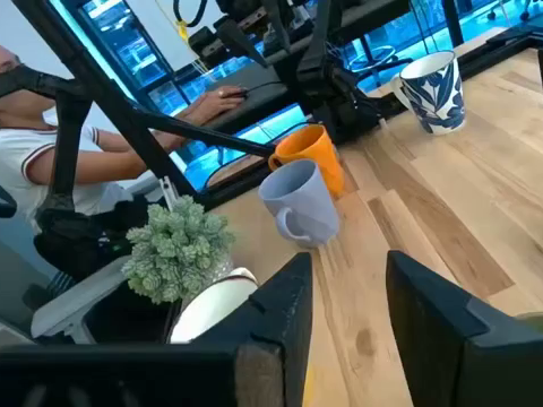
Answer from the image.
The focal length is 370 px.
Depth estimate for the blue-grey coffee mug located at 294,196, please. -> I'd estimate 45.5cm.
